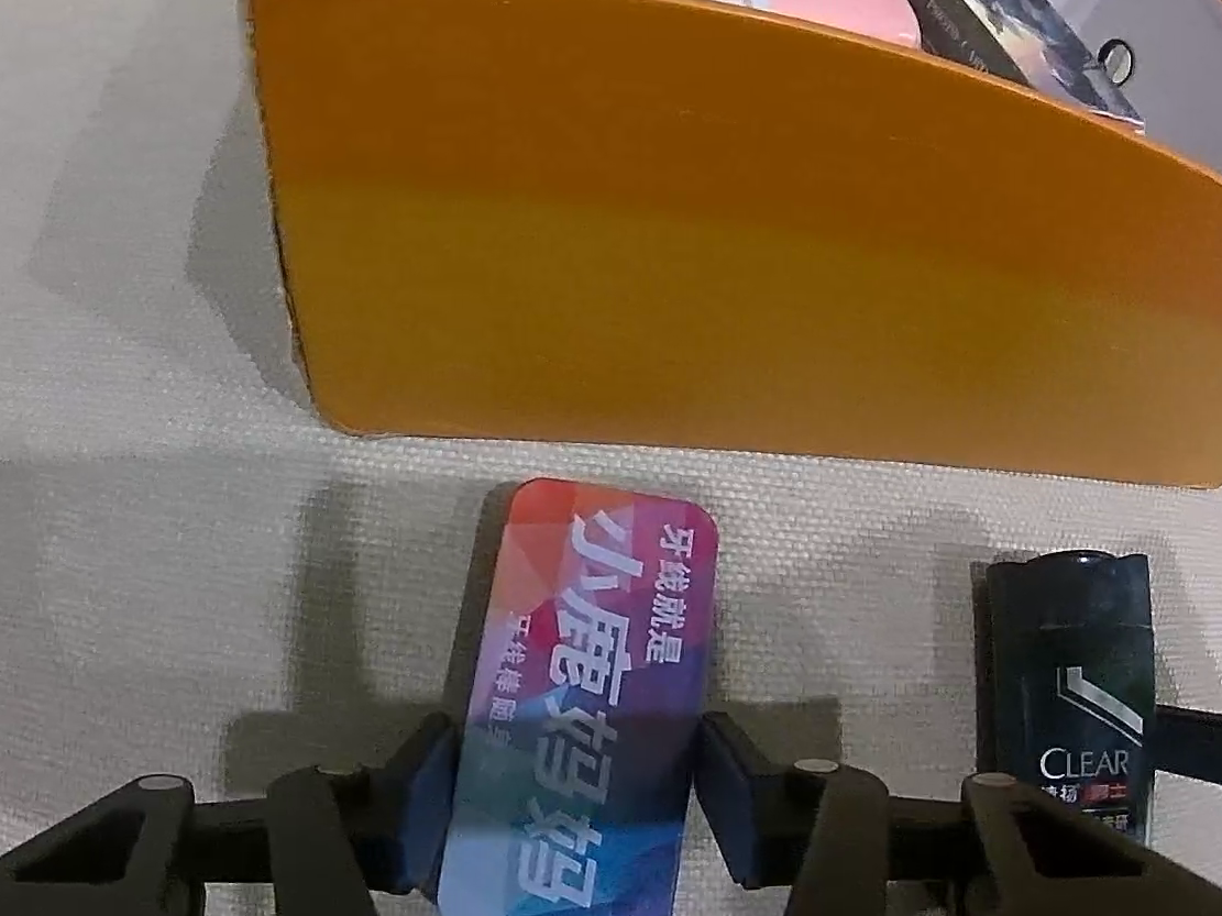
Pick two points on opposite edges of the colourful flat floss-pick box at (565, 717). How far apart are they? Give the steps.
Physical span ≈ 3.9 cm
Edges: (470, 701), (689, 738)
Apparent span = √((689 − 470)² + (738 − 701)²) = 222 px
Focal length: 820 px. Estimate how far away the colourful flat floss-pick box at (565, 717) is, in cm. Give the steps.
Depth = focal length × physical span ÷ apparent span = 820 × 3.9 ÷ 222 = 14.4 cm
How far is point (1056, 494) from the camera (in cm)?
20.9
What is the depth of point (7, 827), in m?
0.122
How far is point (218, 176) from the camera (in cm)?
18.6
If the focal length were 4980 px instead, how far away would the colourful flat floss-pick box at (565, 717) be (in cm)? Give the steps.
Depth = focal length × physical span ÷ apparent span = 4980 × 3.9 ÷ 222 = 87.5 cm
